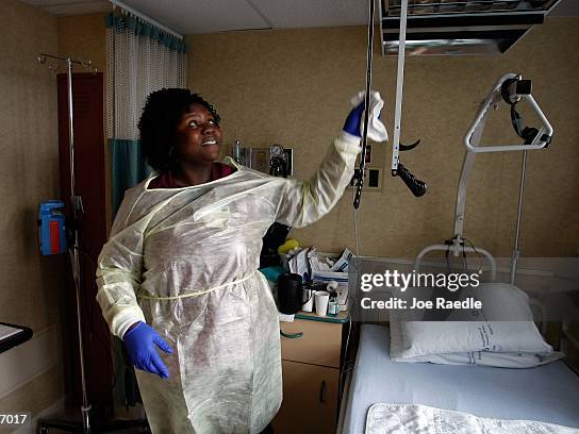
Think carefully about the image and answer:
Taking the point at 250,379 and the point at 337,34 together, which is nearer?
the point at 250,379

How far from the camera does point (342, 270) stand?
2125mm

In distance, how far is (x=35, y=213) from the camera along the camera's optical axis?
6.63 feet

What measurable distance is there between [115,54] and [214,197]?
3.43 ft

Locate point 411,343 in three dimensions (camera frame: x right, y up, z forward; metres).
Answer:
(0.52, -0.54, 1.69)

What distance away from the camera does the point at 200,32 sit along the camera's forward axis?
2260mm

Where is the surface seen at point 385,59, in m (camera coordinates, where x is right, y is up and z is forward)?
(0.50, 0.82, 2.06)

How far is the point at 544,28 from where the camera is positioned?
6.14 ft

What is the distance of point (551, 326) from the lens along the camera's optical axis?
2018 millimetres

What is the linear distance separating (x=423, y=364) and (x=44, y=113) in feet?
7.17

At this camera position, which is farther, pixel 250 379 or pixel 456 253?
pixel 456 253

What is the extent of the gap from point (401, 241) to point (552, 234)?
0.73 m

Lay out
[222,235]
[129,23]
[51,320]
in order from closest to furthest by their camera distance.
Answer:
[222,235]
[129,23]
[51,320]

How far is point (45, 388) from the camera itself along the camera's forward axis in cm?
214

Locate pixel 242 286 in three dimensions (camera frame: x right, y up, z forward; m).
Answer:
(-0.16, -0.23, 1.31)

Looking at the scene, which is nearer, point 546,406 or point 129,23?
point 546,406

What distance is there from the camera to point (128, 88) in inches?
73.0

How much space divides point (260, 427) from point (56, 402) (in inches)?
57.3

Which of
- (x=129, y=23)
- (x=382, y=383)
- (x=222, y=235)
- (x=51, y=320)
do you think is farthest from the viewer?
(x=51, y=320)

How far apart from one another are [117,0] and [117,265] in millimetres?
1256

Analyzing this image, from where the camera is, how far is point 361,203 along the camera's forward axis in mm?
2170

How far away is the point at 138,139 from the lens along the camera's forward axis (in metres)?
1.93

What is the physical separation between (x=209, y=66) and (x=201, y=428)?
187 centimetres
